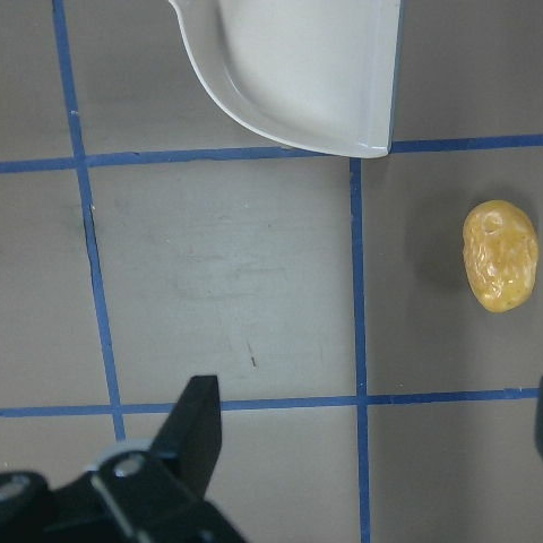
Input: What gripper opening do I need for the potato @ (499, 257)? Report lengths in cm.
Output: Roughly 6.1 cm.
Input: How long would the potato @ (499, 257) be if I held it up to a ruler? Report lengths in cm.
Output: About 9.3 cm, I think.
